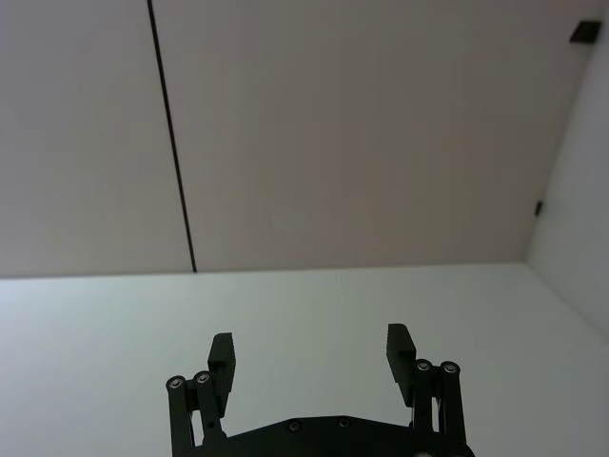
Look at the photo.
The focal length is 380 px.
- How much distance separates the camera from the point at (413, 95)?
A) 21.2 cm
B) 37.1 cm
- B) 37.1 cm
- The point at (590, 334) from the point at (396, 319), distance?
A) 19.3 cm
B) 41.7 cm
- A) 19.3 cm
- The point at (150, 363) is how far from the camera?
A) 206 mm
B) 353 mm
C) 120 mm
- B) 353 mm
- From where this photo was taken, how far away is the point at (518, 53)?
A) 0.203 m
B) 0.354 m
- B) 0.354 m
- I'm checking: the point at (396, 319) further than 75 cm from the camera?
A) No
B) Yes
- A) No
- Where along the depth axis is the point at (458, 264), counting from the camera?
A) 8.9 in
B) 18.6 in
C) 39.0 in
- B) 18.6 in
